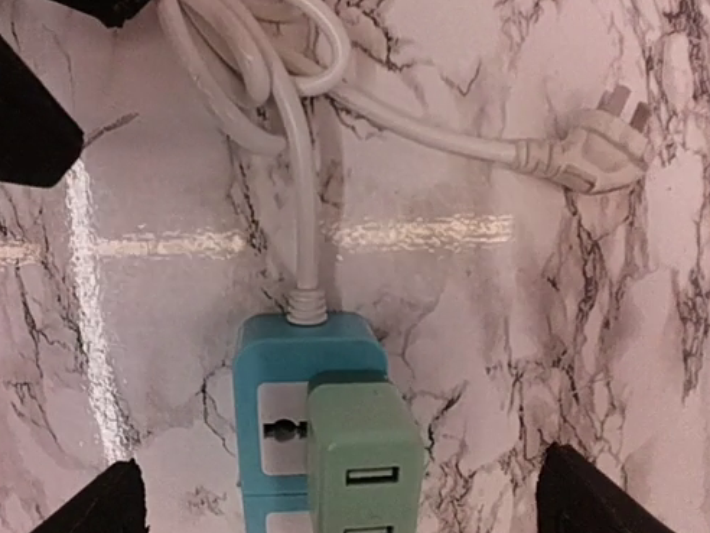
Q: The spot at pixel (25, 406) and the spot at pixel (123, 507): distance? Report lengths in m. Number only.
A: 0.121
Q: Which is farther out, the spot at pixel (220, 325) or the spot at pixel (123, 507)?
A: spot at pixel (220, 325)
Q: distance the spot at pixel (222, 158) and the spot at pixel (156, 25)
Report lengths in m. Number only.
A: 0.057
